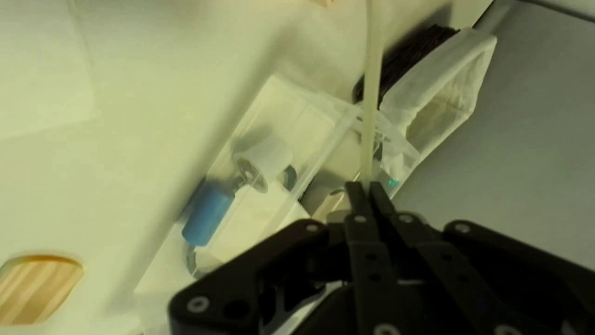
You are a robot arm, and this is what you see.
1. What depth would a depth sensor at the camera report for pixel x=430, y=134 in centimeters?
49.0
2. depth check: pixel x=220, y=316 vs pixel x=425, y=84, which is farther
pixel x=425, y=84
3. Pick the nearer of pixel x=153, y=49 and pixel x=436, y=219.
pixel x=153, y=49
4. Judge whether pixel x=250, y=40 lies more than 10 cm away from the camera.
Yep
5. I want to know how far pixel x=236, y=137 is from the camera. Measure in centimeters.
35.0
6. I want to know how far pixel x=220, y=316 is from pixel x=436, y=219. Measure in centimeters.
55.8
